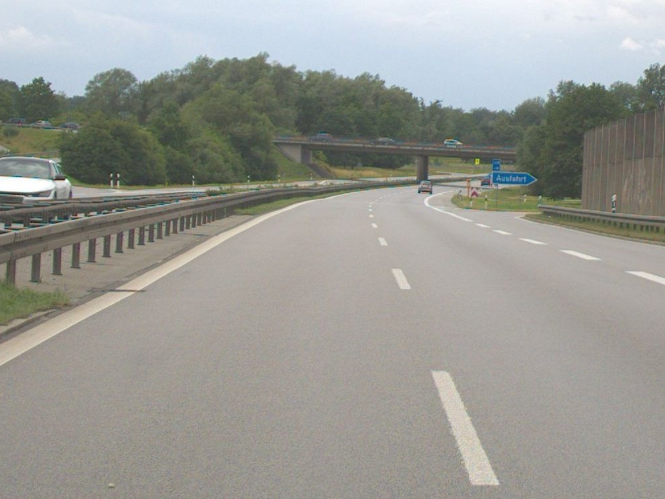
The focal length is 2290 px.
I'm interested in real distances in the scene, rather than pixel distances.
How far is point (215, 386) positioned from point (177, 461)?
4.08 metres

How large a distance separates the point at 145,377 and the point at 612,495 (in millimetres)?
6563

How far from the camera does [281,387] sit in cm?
1619

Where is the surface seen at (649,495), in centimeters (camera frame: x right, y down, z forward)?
(153, 118, 1104)

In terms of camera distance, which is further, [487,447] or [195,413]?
[195,413]

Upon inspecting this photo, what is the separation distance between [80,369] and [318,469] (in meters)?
5.78

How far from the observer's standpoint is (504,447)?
1279 cm

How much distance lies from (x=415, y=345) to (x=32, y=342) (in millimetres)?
3347

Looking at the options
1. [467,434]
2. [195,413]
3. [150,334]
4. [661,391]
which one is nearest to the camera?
[467,434]

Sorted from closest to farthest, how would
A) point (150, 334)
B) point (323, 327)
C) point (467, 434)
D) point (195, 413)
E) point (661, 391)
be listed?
point (467, 434) < point (195, 413) < point (661, 391) < point (150, 334) < point (323, 327)

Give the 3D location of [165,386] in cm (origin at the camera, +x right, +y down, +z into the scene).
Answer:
(-117, 95, 1612)

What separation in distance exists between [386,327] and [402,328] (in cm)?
17

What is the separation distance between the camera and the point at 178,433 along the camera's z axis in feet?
43.7

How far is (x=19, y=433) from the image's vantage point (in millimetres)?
13228

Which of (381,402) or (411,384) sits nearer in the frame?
(381,402)

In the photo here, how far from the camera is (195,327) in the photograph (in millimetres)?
22083

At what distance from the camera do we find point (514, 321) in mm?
23527

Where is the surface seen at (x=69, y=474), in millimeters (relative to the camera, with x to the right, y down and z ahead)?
(-1318, 1123, 11586)

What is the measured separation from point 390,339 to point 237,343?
1475 millimetres

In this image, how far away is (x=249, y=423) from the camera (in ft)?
45.7

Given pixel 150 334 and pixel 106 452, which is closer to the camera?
pixel 106 452

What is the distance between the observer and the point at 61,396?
15.3 metres

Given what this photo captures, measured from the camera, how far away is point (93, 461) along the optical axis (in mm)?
12081
